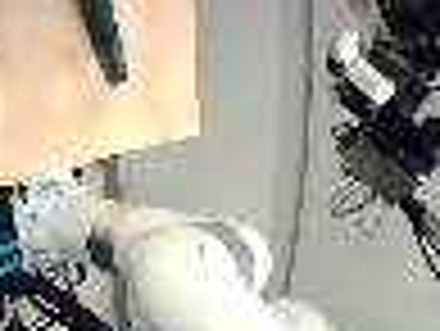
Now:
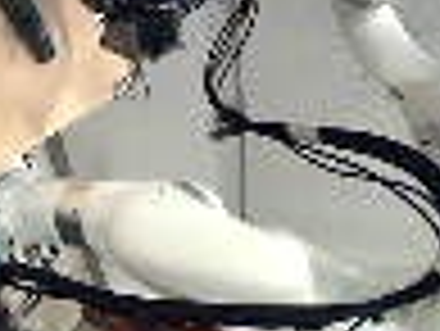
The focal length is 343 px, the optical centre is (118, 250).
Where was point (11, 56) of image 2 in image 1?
[83, 70]
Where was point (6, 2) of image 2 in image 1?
[90, 17]
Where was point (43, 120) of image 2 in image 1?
[102, 140]
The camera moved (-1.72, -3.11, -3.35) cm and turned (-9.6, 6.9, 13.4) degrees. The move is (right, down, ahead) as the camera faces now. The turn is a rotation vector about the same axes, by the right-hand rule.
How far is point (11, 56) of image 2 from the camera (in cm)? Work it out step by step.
In image 1: (83, 70)
Lens distortion: too large to triangulate
Depth by eye ~ 42.4 cm
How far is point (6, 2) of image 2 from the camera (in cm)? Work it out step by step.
In image 1: (90, 17)
Lens distortion: too large to triangulate
Depth by eye ~ 38.7 cm
